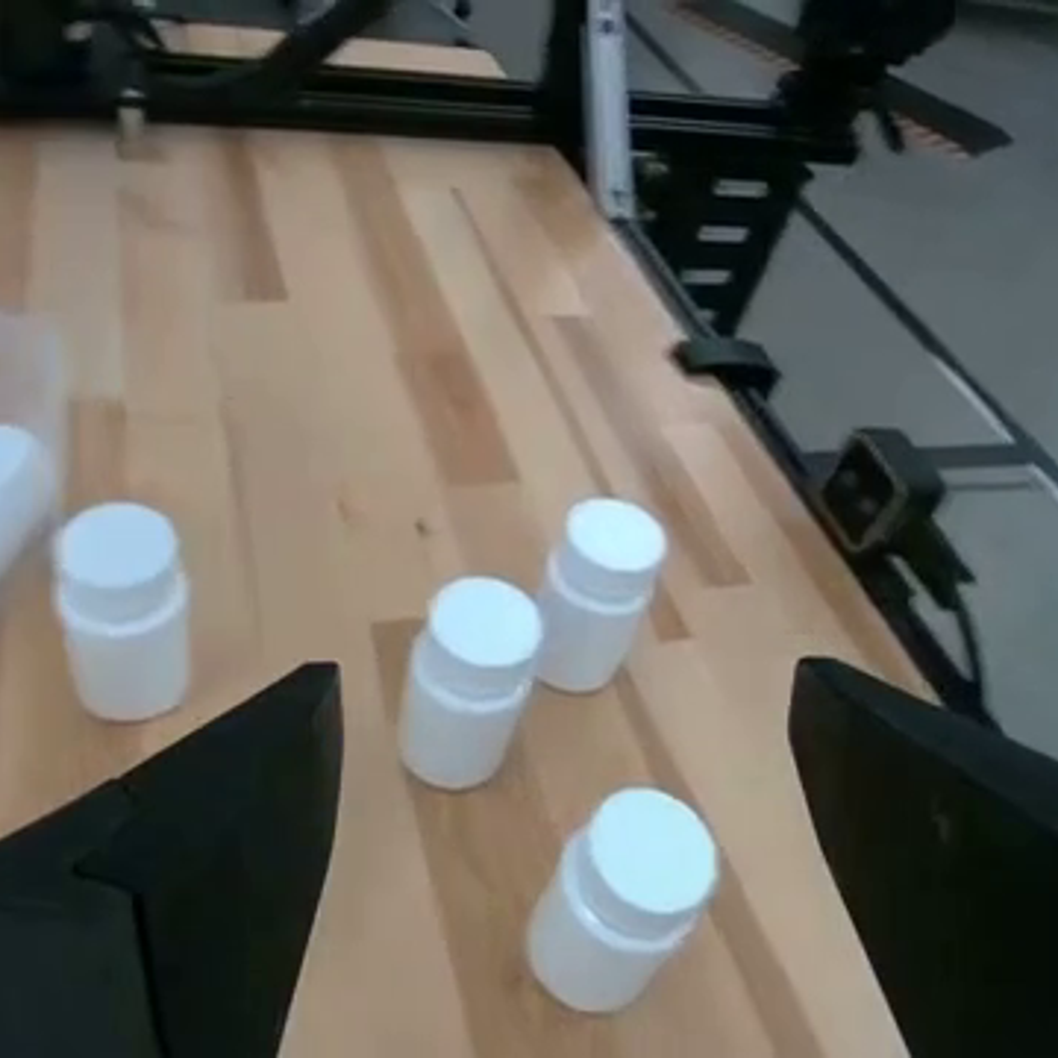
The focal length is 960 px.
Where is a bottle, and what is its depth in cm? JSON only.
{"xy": [639, 868], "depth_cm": 24.7}
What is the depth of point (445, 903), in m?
0.303
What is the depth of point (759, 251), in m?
0.865
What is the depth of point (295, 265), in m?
0.551
